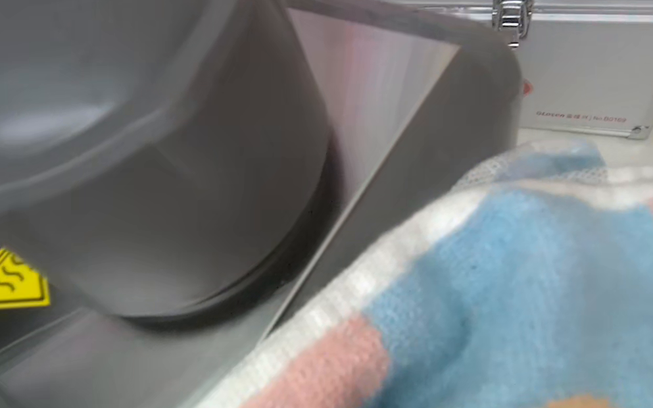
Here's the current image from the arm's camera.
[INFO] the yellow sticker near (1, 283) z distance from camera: 139 millimetres
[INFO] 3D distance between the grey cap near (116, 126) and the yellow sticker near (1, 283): 90 millimetres
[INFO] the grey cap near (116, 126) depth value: 84 millimetres
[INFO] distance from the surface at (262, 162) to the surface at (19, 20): 50 millimetres
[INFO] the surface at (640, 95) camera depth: 372 millimetres
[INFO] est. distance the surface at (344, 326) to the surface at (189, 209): 39 millimetres
